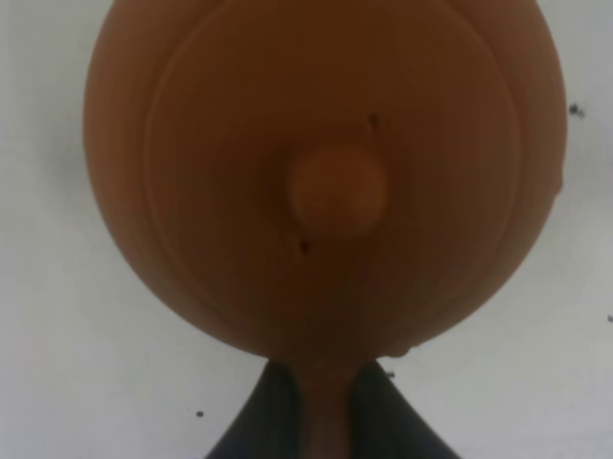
I'd like the distance from the camera to point [46, 169]. Use centimetres.

around 19.0 cm

Answer this for the image: point [552, 224] closer to the camera than point [76, 435]?

yes

How far is point [465, 337] from me, looking through this camera, in centimetres?

around 18.5 cm

Need depth of point [18, 265] from the camera. Use centimetres.

around 20.0 cm

What's the length of the vector from point [58, 64] to point [552, 224], in centimetres?

around 15.6 cm

distance point [592, 415] and point [76, 435]
Use centimetres.

around 17.8 cm

Looking at this photo, what's the depth of point [592, 415], in centimetres?

around 18.5 cm

Depth reading at point [58, 64], in centimetres?

around 18.0 cm

